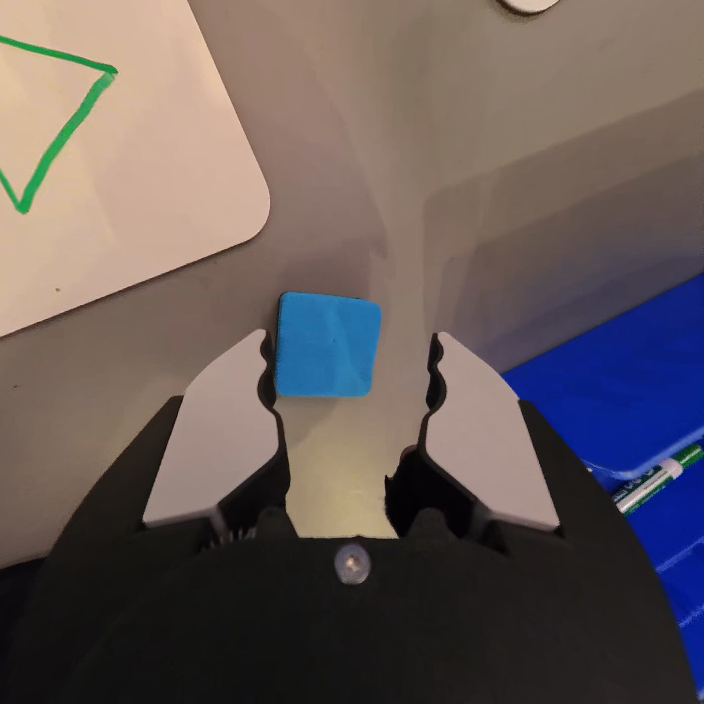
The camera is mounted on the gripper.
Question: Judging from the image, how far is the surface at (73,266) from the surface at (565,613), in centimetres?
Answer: 18.9 cm or so.

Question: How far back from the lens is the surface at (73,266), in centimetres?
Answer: I'd say 13.1 cm.

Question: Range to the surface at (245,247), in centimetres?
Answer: The camera is 14.7 cm from the surface at (245,247).

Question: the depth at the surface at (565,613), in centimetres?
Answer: The camera is 4.5 cm from the surface at (565,613).

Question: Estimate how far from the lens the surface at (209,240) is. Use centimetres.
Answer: Maybe 14.2 cm.

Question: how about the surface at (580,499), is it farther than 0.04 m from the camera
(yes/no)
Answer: yes

